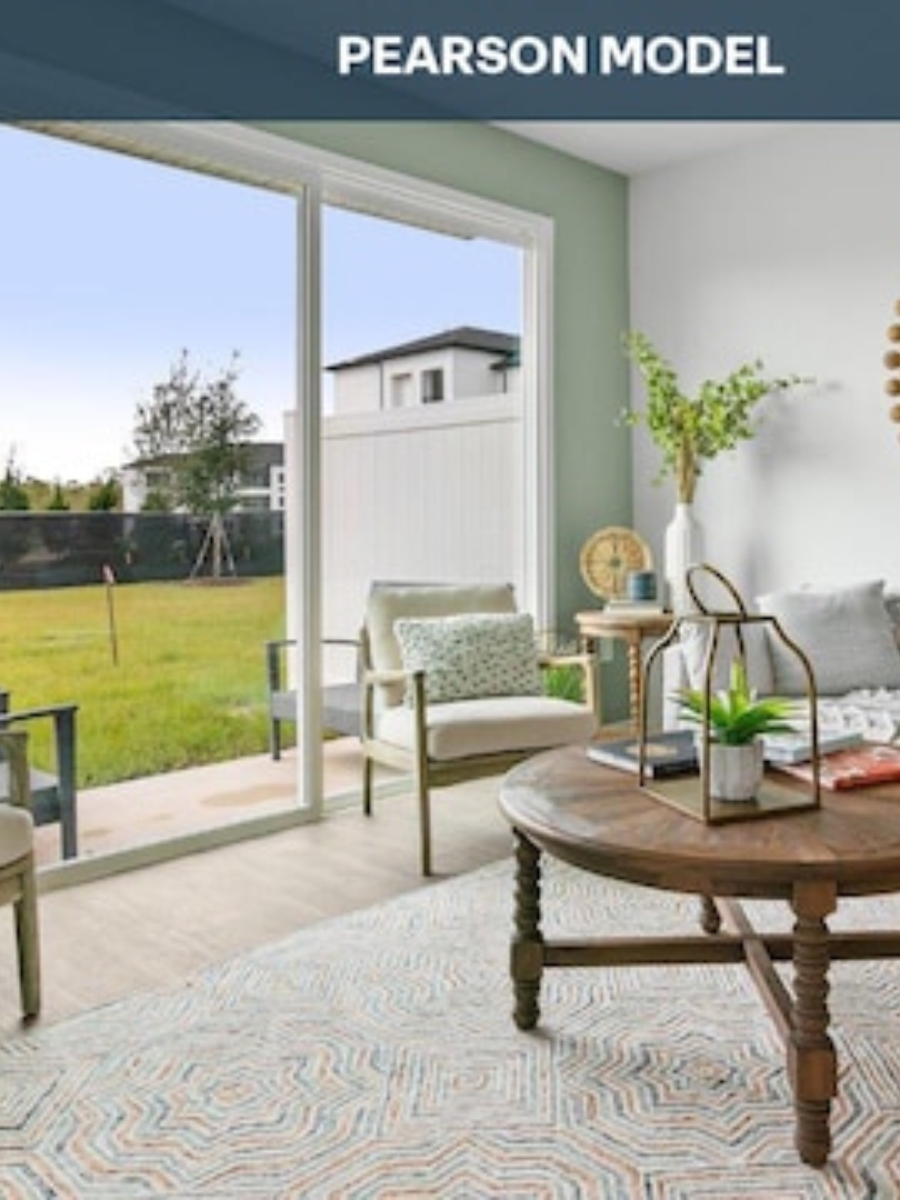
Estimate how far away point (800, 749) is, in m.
2.44
